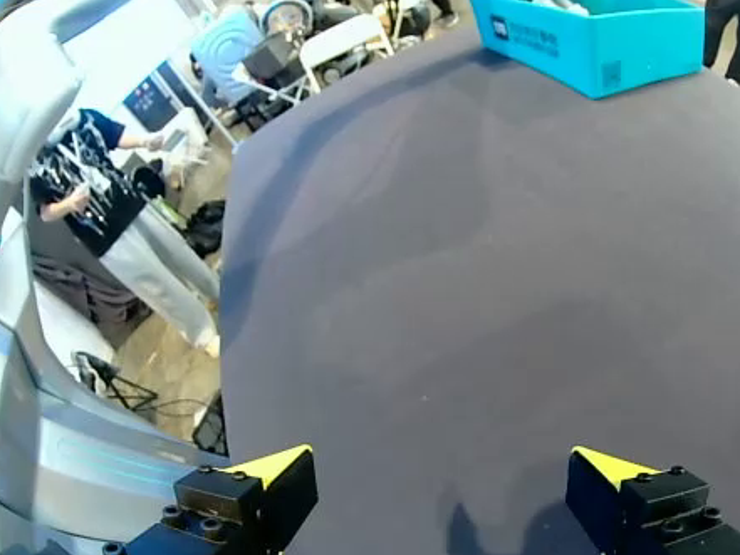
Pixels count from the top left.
Can you tell me whether the spot at pixel (573, 270) or the spot at pixel (505, 126) is closer to the camera?
Answer:
the spot at pixel (573, 270)
Can you tell me whether the spot at pixel (161, 364) or the spot at pixel (631, 515) is closer to the camera?
Answer:
the spot at pixel (631, 515)
Can you tell me whether the spot at pixel (480, 210) or the spot at pixel (317, 230) is closer to the camera?
Answer:
the spot at pixel (480, 210)
Not the pixel distance, the real one: how far is the spot at pixel (698, 151) from the spot at pixel (573, 270)? (in m)
Answer:
0.273 meters
Distance from the spot at pixel (505, 126) to the spot at pixel (631, 515)? (in m)
Answer:
0.493 meters
need distance the spot at pixel (480, 210) to the spot at pixel (161, 364)
(in m)
Answer:
2.285 meters
